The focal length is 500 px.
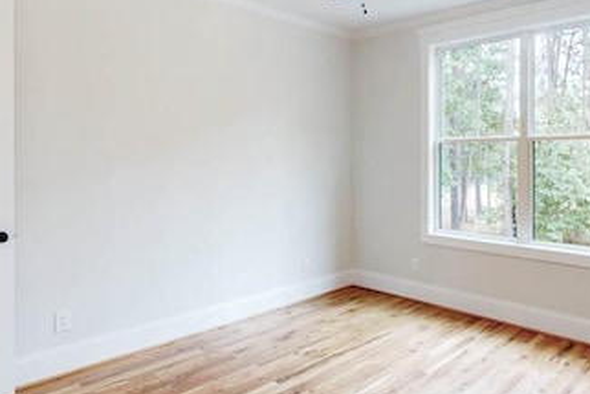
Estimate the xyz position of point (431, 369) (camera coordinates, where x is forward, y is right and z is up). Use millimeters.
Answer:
(3158, 868, -1068)

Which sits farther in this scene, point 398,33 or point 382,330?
point 398,33

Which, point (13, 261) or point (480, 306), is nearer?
point (13, 261)

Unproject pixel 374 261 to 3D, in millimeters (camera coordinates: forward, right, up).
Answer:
(4937, 804, -616)

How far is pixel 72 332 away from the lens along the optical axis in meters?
3.31

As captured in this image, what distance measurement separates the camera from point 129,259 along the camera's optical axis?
3538 millimetres

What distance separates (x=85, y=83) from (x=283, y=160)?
1.76m

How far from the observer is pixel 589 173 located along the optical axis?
11.4 feet

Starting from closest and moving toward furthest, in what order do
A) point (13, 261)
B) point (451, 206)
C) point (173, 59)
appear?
point (13, 261)
point (173, 59)
point (451, 206)

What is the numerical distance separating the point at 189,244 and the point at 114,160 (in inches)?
33.2

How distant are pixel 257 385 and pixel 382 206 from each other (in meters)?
2.33

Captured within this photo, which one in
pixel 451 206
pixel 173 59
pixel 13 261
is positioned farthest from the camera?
pixel 451 206

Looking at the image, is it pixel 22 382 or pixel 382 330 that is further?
pixel 382 330

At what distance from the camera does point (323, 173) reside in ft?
15.8

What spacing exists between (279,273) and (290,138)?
3.95 feet

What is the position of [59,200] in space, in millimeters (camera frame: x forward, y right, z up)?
(3207, -1418, -9)

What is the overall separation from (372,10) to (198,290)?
2701 millimetres

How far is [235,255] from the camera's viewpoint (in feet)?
13.6

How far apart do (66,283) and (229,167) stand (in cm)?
142

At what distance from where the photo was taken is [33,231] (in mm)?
3117

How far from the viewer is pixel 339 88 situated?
4.90 meters

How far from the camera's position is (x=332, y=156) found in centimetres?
488

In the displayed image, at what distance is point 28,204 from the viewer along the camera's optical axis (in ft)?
10.1
